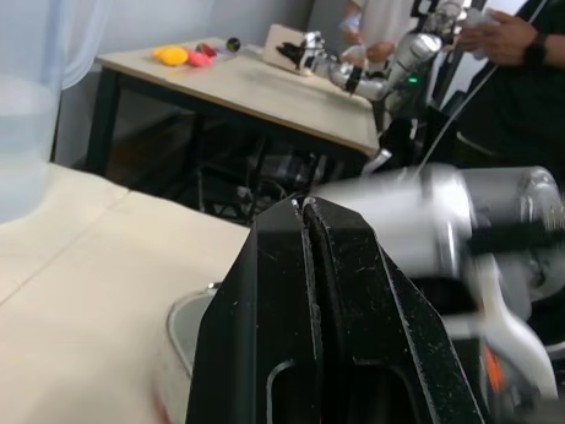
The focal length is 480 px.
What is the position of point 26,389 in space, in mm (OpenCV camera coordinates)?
(-176, 122, 329)

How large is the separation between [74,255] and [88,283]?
48 millimetres

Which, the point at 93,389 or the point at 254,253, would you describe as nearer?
the point at 254,253

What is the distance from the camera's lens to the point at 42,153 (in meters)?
0.517

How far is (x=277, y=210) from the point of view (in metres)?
0.086

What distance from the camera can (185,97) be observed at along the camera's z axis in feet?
4.024

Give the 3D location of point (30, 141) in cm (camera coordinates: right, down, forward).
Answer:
(-26.2, -7.3, 48.2)

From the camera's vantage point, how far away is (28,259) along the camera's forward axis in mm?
449

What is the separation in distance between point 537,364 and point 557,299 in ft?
0.485

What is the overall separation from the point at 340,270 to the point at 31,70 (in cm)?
48.3

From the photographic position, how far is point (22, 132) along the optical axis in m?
0.468

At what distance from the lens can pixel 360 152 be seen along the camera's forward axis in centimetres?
122.0

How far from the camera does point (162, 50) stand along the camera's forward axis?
137.0 cm

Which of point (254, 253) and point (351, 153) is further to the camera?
point (351, 153)

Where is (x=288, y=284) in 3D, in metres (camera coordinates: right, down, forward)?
(0.001, 0.010, 0.067)

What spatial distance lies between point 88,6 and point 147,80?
2.338 feet

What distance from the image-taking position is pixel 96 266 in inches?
18.53

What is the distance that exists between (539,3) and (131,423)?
1224 millimetres

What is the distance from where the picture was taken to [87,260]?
1.556 ft

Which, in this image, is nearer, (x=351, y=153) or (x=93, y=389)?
(x=93, y=389)

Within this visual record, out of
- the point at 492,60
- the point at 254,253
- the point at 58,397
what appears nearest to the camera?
the point at 254,253

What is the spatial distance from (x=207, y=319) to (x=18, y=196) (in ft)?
1.654

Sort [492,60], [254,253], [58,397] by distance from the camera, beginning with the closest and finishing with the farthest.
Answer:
[254,253] → [58,397] → [492,60]
